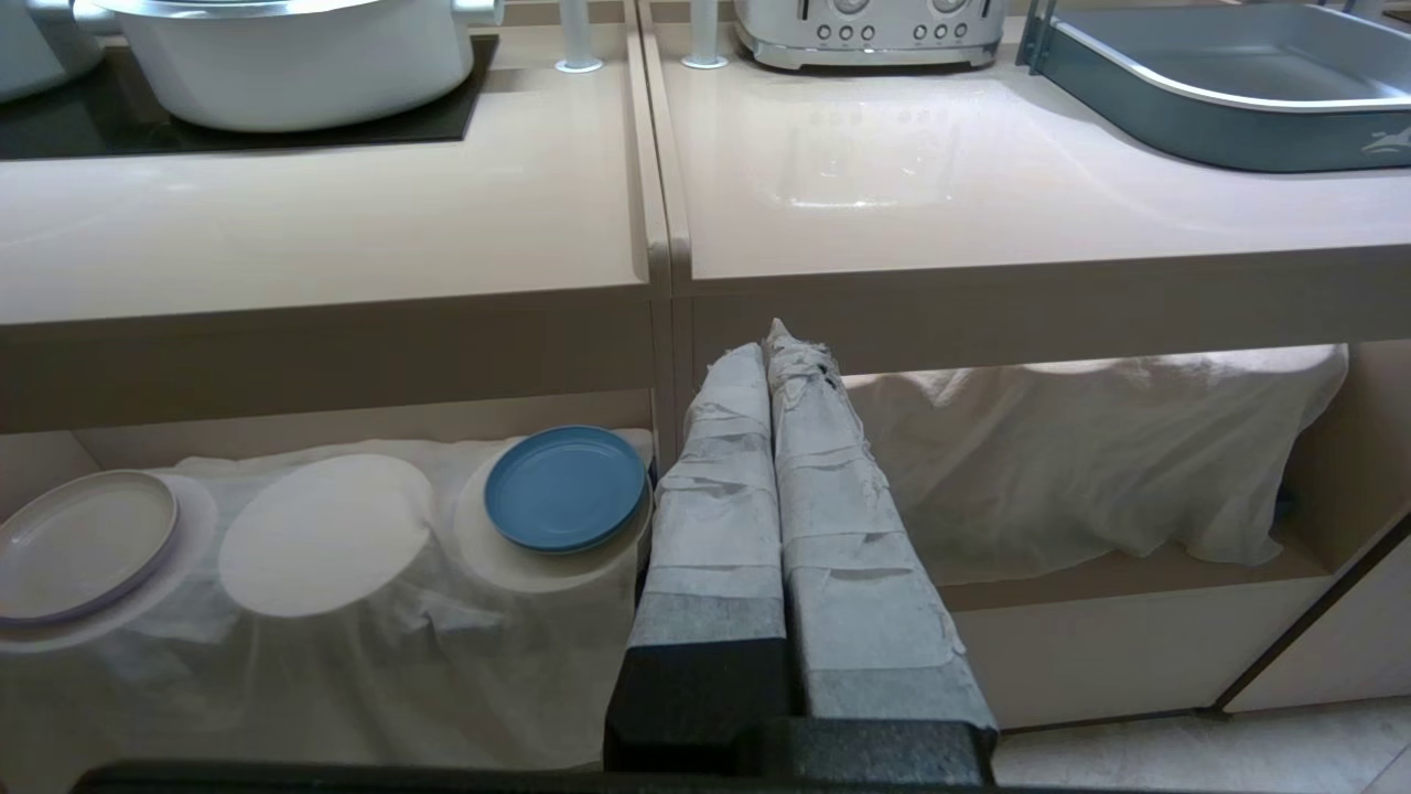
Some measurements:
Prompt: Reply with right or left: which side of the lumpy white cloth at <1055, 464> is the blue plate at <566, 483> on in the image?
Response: left

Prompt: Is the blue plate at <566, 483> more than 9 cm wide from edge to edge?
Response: yes

